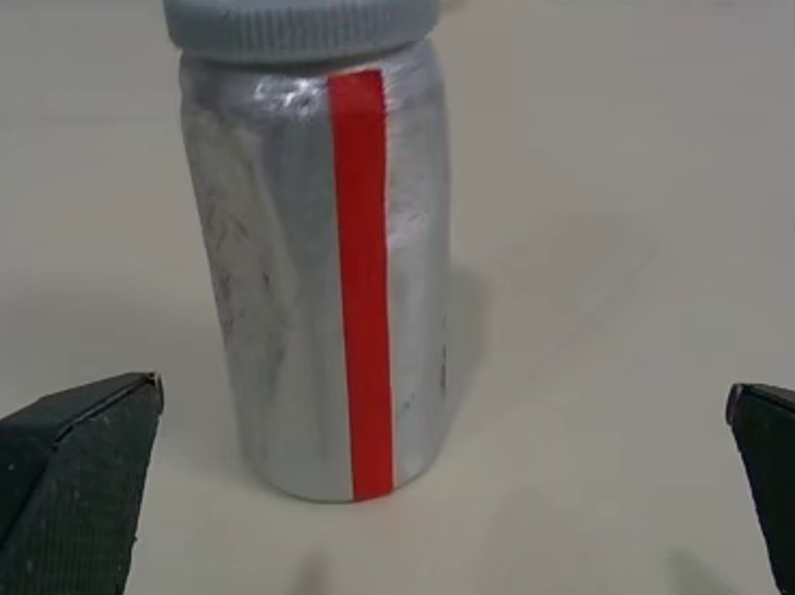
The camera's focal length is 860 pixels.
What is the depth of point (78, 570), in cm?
7.6
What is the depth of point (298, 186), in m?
0.16
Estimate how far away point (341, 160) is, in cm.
15.5
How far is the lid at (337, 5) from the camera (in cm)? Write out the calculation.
True size ≈ 5.0 cm
Opposite edges: (164, 5), (438, 5)
Size in the image = 438 − 164 = 274 px
Distance = focal length × true size / size in the image = 860 × 5.0 / 274 = 15.7 cm
